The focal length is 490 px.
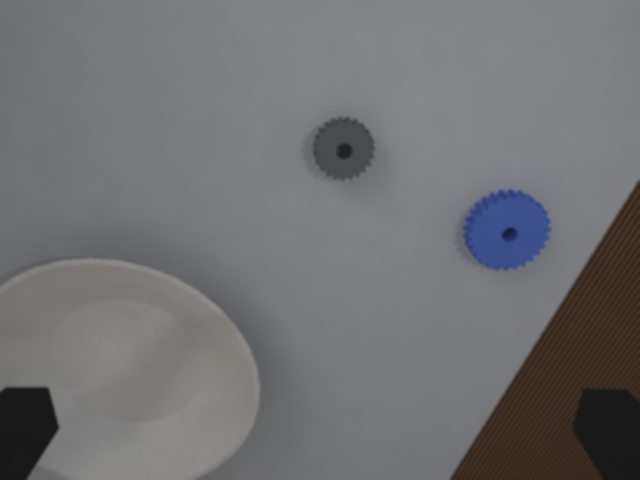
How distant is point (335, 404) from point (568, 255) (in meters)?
0.17

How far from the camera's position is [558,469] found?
1.20 metres

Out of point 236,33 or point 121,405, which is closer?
point 236,33

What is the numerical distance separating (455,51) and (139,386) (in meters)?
0.26

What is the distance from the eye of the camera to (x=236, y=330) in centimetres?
26.4

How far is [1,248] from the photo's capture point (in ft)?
0.88

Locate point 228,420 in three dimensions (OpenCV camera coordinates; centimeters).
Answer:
(-5.5, 10.9, 29.9)

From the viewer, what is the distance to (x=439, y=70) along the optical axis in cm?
23.7

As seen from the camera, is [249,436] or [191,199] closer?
[191,199]

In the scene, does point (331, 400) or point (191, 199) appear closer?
point (191, 199)

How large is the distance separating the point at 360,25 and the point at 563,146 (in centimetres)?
12.0

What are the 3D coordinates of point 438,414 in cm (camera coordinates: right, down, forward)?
(7.7, 11.4, 32.3)

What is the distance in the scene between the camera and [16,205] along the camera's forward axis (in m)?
0.26

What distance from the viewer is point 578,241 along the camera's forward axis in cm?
27.5

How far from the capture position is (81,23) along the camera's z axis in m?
0.23

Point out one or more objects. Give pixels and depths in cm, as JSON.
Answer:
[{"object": "gear", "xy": [353, 156], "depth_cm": 24.2}, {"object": "plate", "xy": [128, 370], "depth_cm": 29.9}]

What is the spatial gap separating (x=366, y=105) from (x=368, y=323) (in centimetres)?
12.6

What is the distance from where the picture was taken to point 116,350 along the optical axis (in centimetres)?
29.3
